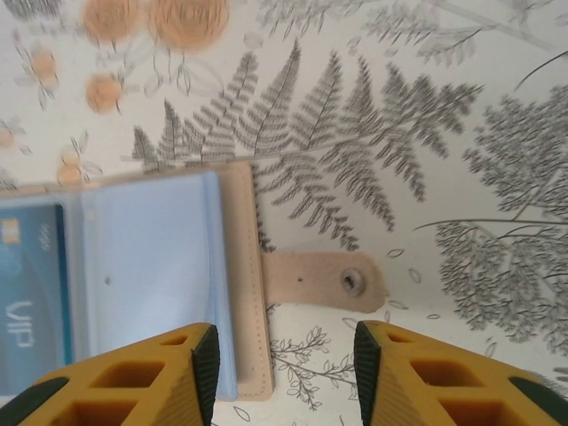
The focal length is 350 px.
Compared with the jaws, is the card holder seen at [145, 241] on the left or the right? Going by the photo, left.
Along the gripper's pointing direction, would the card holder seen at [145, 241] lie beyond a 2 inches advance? Yes
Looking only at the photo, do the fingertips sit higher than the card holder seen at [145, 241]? No.
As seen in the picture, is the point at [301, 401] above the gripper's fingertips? No.
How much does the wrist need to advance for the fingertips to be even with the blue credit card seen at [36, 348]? Approx. 4.8 centimeters.
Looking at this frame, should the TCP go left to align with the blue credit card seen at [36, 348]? Yes
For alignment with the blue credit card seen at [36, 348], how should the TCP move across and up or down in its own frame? Move the gripper 11.6 centimeters to the left and 5.6 centimeters down.
